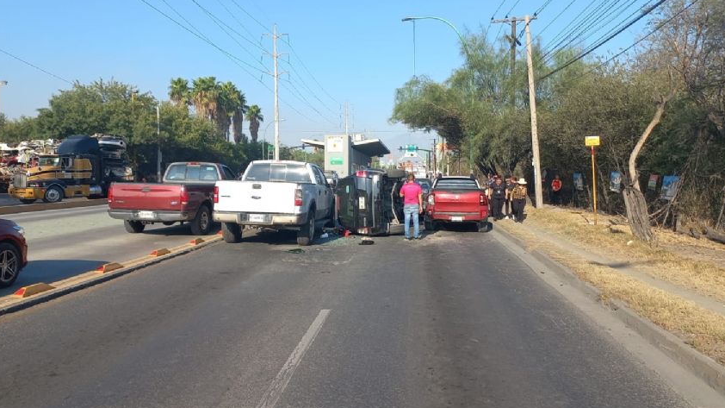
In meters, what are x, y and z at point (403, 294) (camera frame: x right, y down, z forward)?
(0.60, 1.33, 8.66)

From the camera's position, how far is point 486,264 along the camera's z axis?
11767mm

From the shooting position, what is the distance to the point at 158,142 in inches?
1975

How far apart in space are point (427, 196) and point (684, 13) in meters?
8.61

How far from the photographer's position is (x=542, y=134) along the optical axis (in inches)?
1025

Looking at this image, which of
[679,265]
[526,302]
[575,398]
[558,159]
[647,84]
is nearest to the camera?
[575,398]

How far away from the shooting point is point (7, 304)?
737 centimetres

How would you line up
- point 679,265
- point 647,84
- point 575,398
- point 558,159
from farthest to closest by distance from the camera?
point 558,159
point 647,84
point 679,265
point 575,398

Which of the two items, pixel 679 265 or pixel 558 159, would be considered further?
pixel 558 159

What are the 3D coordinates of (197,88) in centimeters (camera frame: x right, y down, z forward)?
(-1833, -1283, 6534)

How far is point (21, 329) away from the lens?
21.5 feet

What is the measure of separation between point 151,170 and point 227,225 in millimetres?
48737

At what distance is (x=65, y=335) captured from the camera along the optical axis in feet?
20.9

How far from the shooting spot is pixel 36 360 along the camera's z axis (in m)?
5.52

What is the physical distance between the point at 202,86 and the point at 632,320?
209 feet

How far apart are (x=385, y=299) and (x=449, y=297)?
98cm

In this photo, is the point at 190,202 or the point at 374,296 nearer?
the point at 374,296

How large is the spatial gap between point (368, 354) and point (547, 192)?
2980 cm

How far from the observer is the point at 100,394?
473 centimetres

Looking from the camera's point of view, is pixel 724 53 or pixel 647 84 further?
pixel 647 84

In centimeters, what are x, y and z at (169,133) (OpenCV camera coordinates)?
(-1721, -629, 5238)

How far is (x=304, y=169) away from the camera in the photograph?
15010 millimetres

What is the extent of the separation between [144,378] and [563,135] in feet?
66.6
